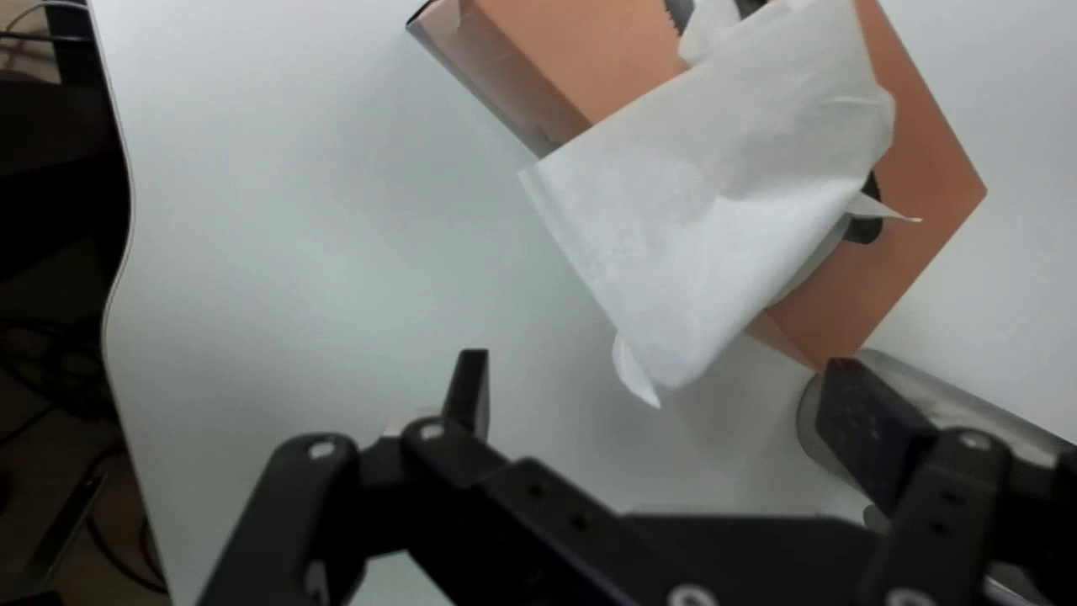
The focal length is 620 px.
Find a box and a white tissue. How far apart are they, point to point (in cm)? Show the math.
Box: at (559, 60), depth ≈ 20.4 cm
White tissue: at (693, 196), depth ≈ 16.5 cm
Offset in the image plane ≈ 6.2 cm
Depth offset = 20.4 - 16.5 = 3.9 cm
Straight-line distance = √(offset in the image plane² + depth offset²) = √(6.2² + 3.9²) = 7.3 cm
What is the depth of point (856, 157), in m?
0.169
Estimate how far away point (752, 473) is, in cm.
46.6
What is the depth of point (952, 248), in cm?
47.0
